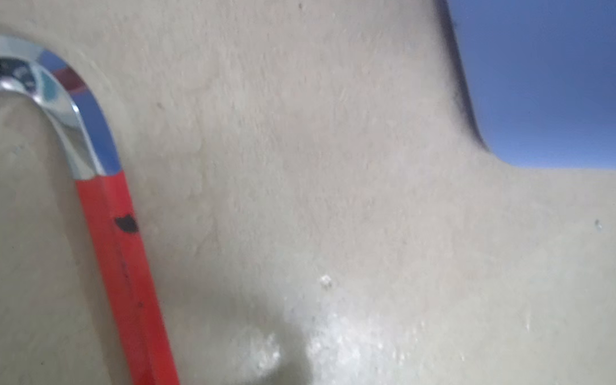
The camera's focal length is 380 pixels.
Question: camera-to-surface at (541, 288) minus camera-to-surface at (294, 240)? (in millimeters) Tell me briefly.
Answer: My estimate is 44 millimetres.

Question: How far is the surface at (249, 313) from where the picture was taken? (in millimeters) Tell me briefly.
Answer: Roughly 100 millimetres.

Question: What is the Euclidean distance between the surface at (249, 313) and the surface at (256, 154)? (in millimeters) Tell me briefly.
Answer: Somewhere around 40 millimetres.

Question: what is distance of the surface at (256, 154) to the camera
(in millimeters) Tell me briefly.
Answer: It's about 100 millimetres away.

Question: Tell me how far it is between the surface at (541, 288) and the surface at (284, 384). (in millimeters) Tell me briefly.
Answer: My estimate is 102 millimetres.

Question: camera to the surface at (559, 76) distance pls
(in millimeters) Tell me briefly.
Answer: It's roughly 100 millimetres from the lens.

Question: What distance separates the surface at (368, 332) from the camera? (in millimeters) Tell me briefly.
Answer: 118 millimetres, roughly.

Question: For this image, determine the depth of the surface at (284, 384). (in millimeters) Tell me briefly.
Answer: About 106 millimetres from the camera.

